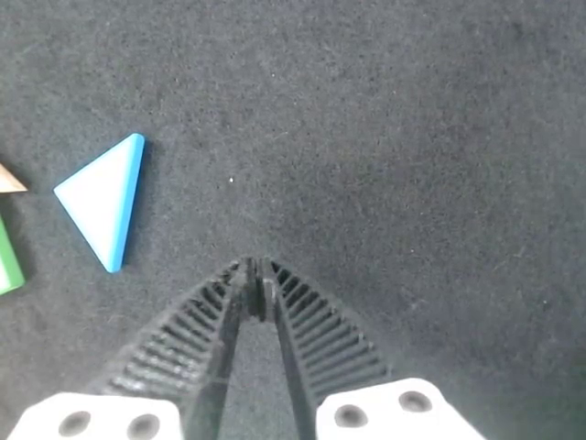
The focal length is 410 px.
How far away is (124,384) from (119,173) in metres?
0.079

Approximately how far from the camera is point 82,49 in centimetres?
15.0

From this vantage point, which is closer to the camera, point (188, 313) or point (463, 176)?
point (188, 313)

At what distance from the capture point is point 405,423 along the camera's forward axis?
72mm

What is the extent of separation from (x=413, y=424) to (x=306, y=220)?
0.080 metres

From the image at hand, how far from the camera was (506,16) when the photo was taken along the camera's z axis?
13.8 cm

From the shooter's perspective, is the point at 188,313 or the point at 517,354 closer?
the point at 188,313

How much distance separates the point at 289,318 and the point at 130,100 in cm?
9.8

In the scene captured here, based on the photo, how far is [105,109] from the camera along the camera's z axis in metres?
0.149

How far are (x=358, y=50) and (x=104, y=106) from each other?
0.091 meters

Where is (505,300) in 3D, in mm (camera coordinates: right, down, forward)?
(72, 29, 138)

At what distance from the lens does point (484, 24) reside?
0.139 m

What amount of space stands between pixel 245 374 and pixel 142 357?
0.063 m

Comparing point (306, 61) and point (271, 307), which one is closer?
point (271, 307)

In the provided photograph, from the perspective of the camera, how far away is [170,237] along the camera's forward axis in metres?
0.146

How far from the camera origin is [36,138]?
0.151 metres

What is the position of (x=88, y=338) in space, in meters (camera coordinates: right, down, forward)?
(-0.070, 0.044, 0.148)

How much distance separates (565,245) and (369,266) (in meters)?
0.064

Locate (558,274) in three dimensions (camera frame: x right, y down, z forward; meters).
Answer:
(0.089, 0.020, 0.137)

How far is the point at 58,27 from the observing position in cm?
15.1

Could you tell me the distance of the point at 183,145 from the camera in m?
0.146
